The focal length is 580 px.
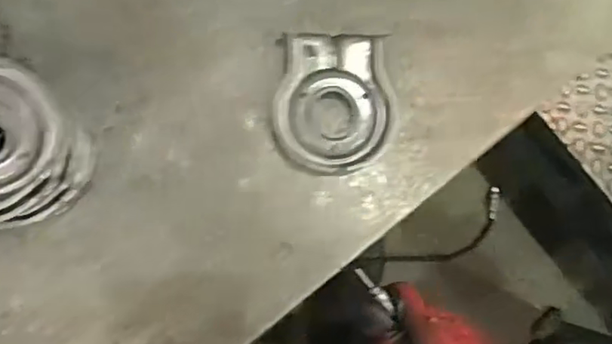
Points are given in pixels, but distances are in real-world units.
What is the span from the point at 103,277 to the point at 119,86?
164 mm

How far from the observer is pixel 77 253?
1.613ft

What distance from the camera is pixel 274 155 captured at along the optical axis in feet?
1.651

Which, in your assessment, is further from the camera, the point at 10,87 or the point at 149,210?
the point at 149,210

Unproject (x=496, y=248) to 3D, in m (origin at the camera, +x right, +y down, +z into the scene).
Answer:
(0.427, 0.170, 1.302)

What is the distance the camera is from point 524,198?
134.2cm

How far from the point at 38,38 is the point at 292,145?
0.769 ft

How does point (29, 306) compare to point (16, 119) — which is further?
point (29, 306)

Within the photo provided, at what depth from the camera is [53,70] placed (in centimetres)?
49.6

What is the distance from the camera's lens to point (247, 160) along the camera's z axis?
1.655 feet

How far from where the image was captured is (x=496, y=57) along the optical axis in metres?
0.535

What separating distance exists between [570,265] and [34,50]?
4.018ft

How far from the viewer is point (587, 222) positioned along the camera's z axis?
125.5 centimetres

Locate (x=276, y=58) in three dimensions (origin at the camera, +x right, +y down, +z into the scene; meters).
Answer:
(-0.026, -0.102, 0.515)

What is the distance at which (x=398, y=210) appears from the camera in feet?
1.694

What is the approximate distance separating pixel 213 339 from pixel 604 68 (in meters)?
0.857

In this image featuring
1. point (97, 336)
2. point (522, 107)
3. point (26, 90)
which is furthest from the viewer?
point (522, 107)

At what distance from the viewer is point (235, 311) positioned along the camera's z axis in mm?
497

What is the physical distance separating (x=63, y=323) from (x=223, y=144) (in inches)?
7.65

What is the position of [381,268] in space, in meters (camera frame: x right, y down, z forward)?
(0.163, 0.205, 1.260)

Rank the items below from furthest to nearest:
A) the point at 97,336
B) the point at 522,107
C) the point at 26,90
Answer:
the point at 522,107 > the point at 97,336 > the point at 26,90

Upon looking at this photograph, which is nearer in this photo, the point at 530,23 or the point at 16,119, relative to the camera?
the point at 16,119

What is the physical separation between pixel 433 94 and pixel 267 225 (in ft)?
0.628
